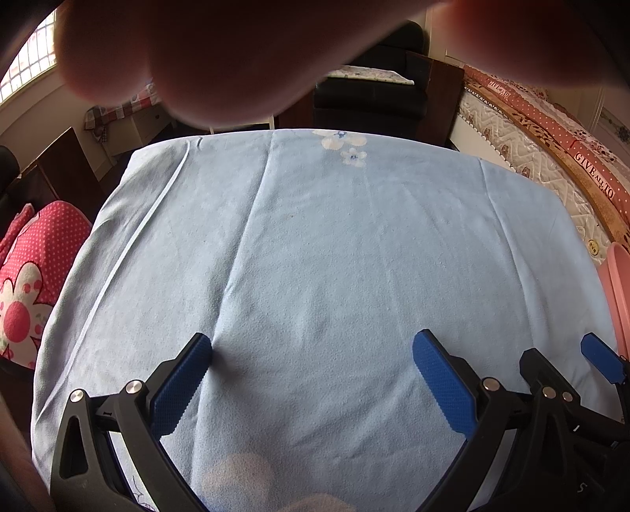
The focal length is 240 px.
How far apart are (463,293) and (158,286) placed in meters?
0.193

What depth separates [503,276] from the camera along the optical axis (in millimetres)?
136

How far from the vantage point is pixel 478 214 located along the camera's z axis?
0.550ft

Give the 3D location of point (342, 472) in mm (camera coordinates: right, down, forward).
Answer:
(13, 92, 80)

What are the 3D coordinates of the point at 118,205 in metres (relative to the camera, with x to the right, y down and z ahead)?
(-0.181, -0.058, 0.166)

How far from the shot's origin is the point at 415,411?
9.5 centimetres

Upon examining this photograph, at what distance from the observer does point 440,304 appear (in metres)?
0.127

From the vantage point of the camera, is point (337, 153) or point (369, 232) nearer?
point (369, 232)

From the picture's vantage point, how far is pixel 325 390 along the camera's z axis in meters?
0.104

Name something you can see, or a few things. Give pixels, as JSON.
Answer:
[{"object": "red dotted cushion", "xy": [36, 268]}]

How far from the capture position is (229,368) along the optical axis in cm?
10.9

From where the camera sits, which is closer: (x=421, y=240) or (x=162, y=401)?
(x=162, y=401)

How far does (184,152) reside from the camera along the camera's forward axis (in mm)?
199

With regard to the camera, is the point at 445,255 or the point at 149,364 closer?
the point at 149,364

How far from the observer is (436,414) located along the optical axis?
9.3 centimetres

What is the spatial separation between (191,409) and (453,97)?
141.4 centimetres

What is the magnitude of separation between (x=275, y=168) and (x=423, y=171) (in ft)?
0.429

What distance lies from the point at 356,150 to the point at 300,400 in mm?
197
